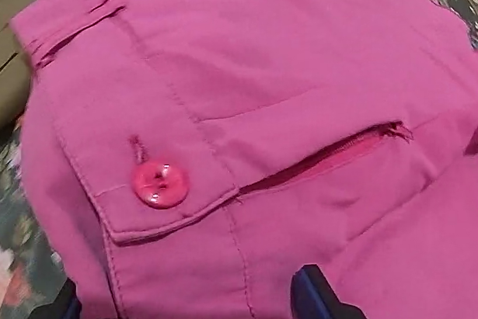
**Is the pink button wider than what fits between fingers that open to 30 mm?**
no

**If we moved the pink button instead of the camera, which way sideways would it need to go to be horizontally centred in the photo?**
right

